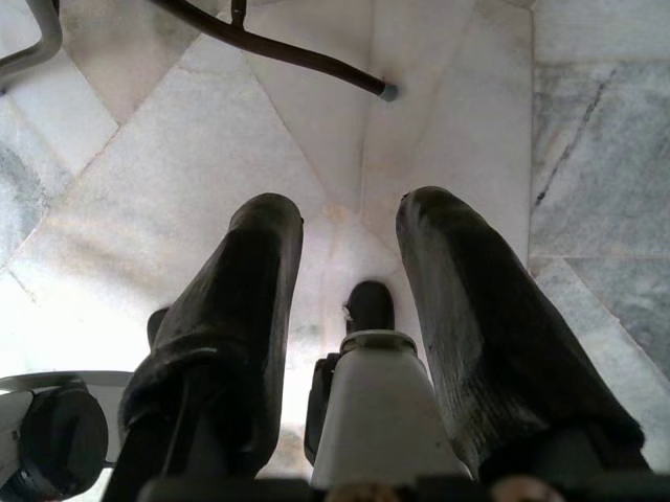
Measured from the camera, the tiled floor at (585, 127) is 63 centimeters away.
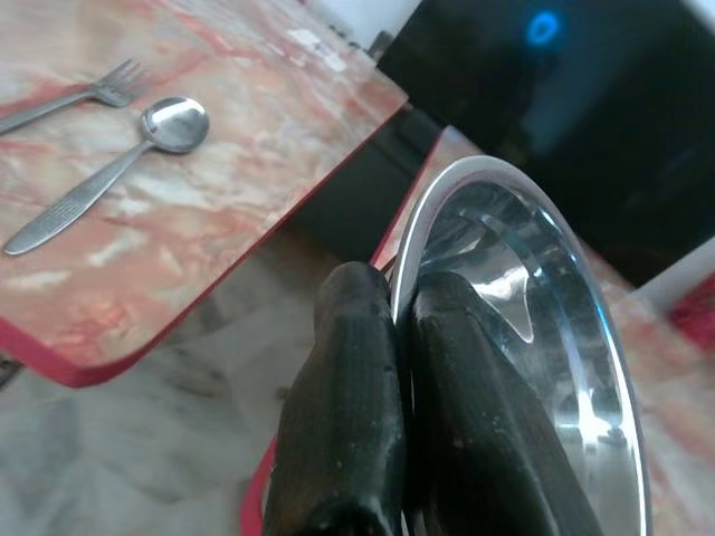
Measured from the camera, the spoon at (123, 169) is 25 centimeters away.
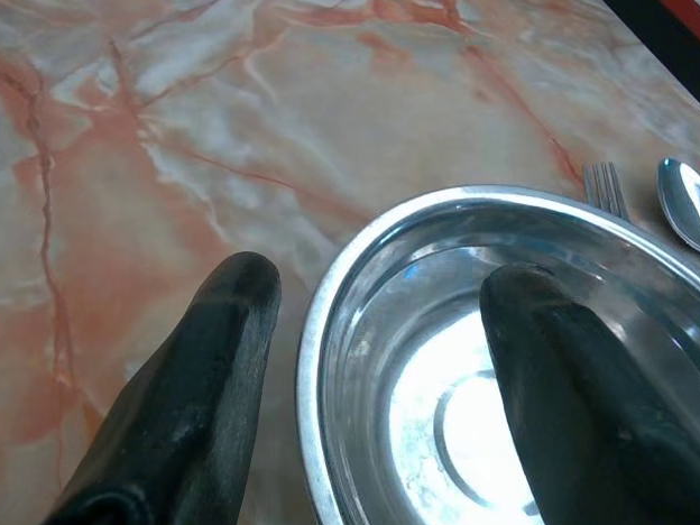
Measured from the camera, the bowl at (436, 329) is 16 centimeters away.
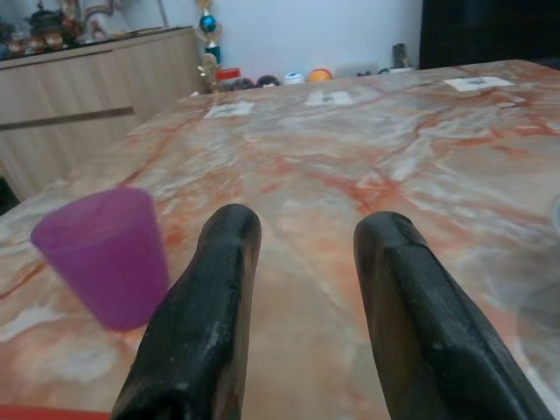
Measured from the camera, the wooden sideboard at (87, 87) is 99 centimeters away.
